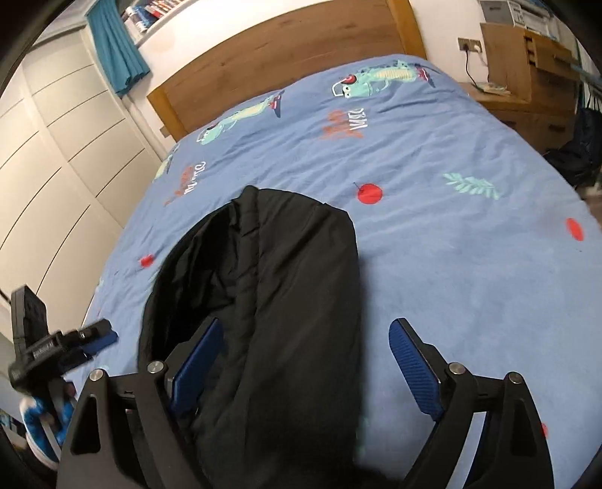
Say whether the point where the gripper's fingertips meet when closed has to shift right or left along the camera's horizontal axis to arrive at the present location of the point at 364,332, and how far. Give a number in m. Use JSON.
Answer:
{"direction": "right", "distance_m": 0.060}

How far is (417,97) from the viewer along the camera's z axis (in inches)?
21.10

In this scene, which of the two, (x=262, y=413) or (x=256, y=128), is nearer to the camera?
(x=262, y=413)

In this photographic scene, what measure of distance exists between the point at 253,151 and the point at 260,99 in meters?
0.375

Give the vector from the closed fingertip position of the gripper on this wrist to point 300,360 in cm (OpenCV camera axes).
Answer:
(-0.4, 3.8, 2.3)

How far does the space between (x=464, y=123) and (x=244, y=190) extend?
0.543m

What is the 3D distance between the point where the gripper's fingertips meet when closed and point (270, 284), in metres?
0.065

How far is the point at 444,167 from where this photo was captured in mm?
328

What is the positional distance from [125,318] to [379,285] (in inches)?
20.55

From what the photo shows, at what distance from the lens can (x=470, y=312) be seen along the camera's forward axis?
0.618ft

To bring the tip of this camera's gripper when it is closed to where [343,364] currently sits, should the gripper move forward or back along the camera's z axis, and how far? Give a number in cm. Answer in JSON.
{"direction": "forward", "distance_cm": 3.2}

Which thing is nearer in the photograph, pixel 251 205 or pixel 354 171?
pixel 251 205

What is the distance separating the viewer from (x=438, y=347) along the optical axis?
7.23 inches

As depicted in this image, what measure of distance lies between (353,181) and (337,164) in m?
0.080

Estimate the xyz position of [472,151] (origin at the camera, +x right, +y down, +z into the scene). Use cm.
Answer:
(32.6, -20.3, 33.0)

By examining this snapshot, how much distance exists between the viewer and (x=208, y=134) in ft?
2.536

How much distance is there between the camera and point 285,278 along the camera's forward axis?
18.6 centimetres

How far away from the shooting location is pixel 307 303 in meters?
0.171

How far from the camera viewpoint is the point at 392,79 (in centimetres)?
59.0

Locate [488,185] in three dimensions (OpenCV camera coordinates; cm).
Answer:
(29.4, -11.2, 27.1)

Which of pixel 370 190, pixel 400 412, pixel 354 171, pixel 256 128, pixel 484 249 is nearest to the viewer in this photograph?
pixel 400 412

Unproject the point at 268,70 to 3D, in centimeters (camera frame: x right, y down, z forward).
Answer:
(-19.0, -95.9, 90.9)

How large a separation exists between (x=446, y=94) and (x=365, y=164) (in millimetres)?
511

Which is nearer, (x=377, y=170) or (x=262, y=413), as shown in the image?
(x=262, y=413)

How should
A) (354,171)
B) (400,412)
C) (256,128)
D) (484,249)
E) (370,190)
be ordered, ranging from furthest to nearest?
(256,128) > (354,171) > (370,190) > (484,249) > (400,412)

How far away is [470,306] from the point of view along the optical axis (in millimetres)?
192
